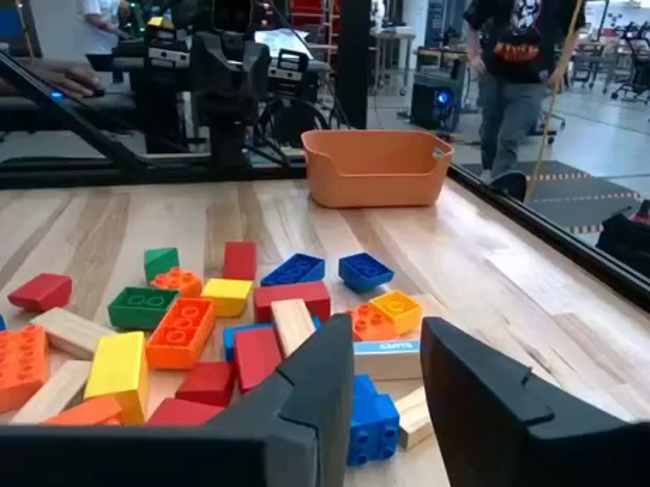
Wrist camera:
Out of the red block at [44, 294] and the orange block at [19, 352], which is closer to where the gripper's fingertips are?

orange block

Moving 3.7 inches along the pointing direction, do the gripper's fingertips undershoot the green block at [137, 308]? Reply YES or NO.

YES

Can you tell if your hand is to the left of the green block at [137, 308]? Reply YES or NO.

NO

